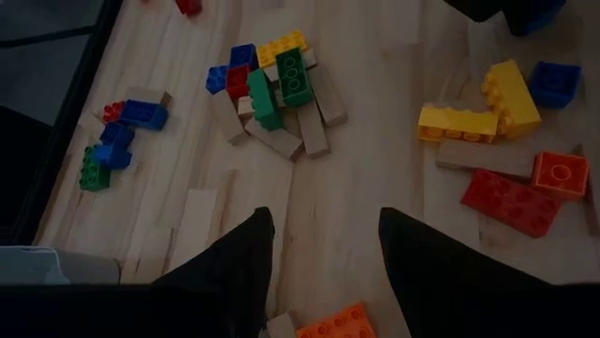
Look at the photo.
To widen the gap between the larger green brick located at column 294, row 83 and the orange brick located at column 561, row 170 by moving only the larger green brick located at column 294, row 83, should it be shoved right or left in the image?
a) right
b) left

b

If you walked around to the far side and faced the camera, would the orange brick located at column 561, row 170 be on your left or right relative to the larger green brick located at column 294, row 83?
a) right
b) left

b

Sweeping upward from the bottom border of the picture, would the orange brick located at column 561, row 170 be reached before the larger green brick located at column 294, row 83?
a) no
b) yes

b

